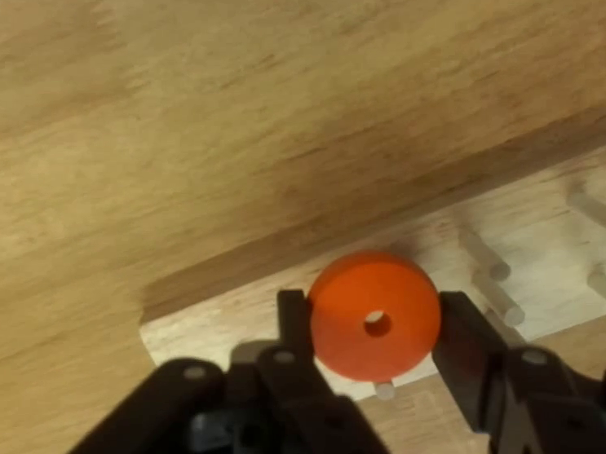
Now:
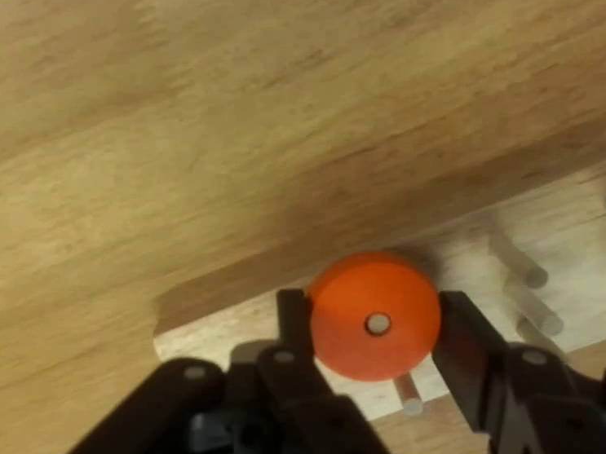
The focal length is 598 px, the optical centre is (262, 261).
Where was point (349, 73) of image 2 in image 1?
[300, 77]
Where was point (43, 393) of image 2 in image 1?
[8, 379]
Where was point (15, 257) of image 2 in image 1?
out of view
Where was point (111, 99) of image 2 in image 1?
[71, 98]
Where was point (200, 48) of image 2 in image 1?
[157, 50]
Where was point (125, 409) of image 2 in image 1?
on the gripper
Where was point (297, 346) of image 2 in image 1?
on the gripper
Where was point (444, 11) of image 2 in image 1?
[390, 20]
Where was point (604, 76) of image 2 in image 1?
[541, 84]
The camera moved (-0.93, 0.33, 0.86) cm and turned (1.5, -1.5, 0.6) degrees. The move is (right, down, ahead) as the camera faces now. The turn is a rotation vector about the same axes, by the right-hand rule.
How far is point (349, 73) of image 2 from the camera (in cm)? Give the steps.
Same point in image 1: (300, 77)
Lens distortion: small
Corrected for the turn = (300, 77) rotated by (-1.5, 1.5, -0.6) degrees = (314, 93)
Shift in x = 314 - 349 = -35 px
Pixels from centre = 314 - 262 = 52 px
Depth = (focal length * move right - pixels from centre * move ahead) / shift = (598 * (-0.93) - 52 * 0.86) / (-35) = (-556.14 - 44.72) / (-35) = -600.86 / (-35) = 17.2 cm
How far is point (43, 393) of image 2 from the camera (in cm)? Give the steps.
Same point in image 1: (8, 379)
Lens distortion: small
Corrected for the turn = (8, 379) rotated by (-1.5, 1.5, -0.6) degrees = (26, 397)
Shift in x = 26 - 43 = -17 px
Pixels from centre = 26 - 262 = -236 px
Depth = (focal length * move right - pixels from centre * move ahead) / shift = (598 * (-0.93) - (-236) * 0.86) / (-17) = (-556.14 - (-202.96)) / (-17) = -353.18 / (-17) = 20.8 cm
